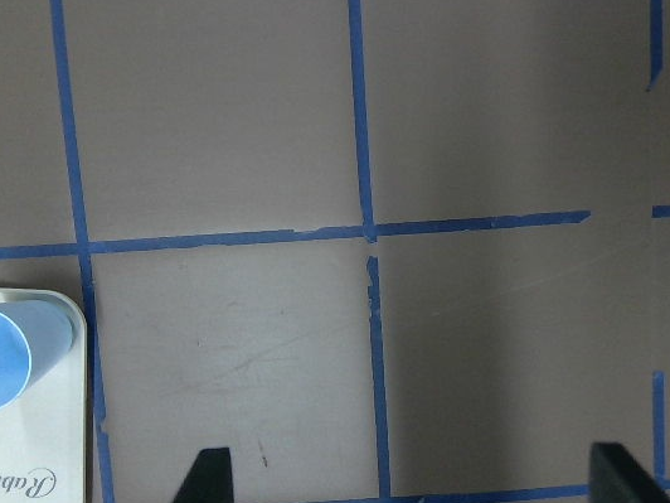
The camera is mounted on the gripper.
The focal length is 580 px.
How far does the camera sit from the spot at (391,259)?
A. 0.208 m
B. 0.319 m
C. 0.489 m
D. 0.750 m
C.
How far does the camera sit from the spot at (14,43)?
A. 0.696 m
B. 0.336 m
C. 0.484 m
C.
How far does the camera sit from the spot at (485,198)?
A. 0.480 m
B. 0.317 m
A.
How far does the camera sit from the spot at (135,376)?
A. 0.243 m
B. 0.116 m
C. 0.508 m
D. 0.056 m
C.
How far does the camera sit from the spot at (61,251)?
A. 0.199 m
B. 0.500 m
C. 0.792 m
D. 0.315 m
B.
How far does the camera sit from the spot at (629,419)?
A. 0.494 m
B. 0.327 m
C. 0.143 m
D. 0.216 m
A.
